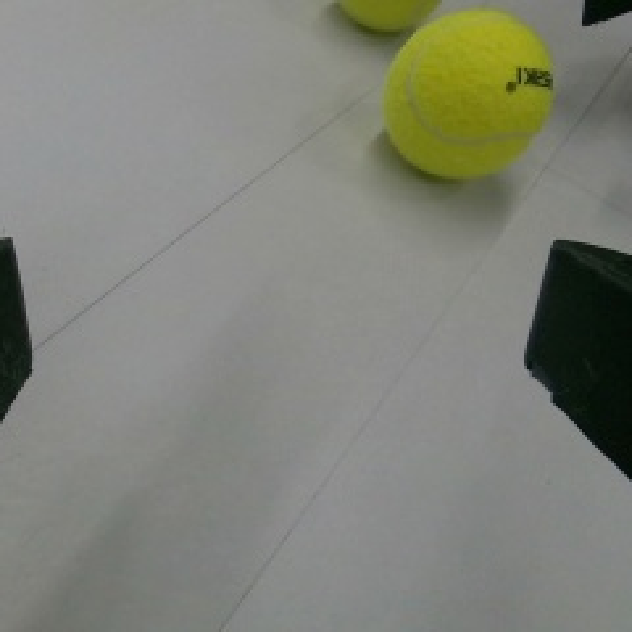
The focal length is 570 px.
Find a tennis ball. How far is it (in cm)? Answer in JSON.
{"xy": [470, 80], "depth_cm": 20.9}
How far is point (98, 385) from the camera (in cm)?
16.6
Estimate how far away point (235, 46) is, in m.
0.290
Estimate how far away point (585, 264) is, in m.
0.083
